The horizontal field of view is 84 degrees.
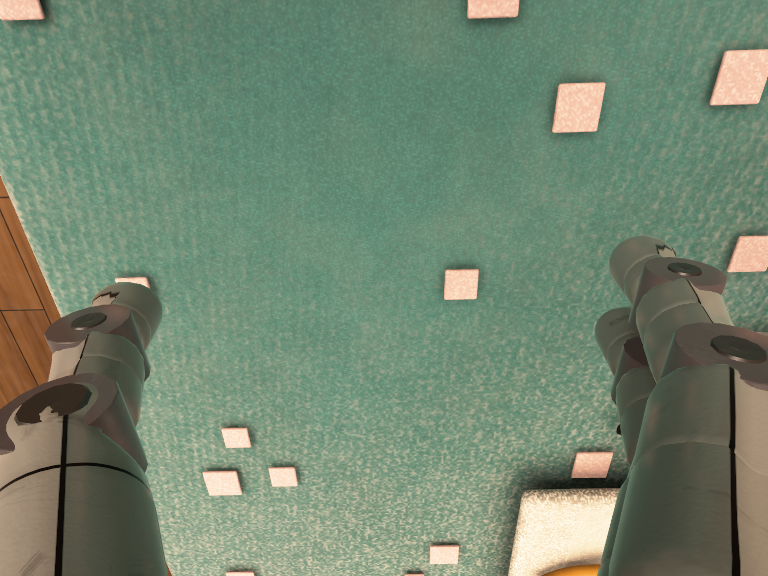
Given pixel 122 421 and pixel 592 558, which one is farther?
pixel 592 558

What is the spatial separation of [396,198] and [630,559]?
0.898 ft

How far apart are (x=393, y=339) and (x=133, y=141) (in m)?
0.237

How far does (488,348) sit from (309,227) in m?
0.179

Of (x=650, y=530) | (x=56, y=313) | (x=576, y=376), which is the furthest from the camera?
(x=56, y=313)

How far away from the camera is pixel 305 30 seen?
255mm

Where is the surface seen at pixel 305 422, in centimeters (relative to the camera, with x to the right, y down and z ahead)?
(-7.4, 12.6, 39.7)

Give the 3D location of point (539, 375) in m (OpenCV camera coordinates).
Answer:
(0.136, 0.077, 0.371)

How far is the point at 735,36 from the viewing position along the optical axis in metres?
0.256

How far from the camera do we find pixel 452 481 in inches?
17.02

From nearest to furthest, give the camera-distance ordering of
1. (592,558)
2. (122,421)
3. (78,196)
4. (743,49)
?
(122,421) < (743,49) < (78,196) < (592,558)

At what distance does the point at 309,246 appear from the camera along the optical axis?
0.318 m

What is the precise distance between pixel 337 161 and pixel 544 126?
14.0cm

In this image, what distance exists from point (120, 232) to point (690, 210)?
1.364ft

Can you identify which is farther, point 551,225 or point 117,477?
point 551,225

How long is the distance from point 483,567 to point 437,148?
0.480 meters

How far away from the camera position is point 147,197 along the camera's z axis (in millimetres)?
302

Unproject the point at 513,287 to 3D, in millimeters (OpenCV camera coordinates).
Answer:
(102, 0, 332)

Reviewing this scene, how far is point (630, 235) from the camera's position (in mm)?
313

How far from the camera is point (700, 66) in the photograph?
26.3 cm

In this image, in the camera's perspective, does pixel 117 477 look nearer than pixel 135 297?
Yes

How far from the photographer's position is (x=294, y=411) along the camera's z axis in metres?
0.391

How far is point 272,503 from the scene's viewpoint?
1.472 ft
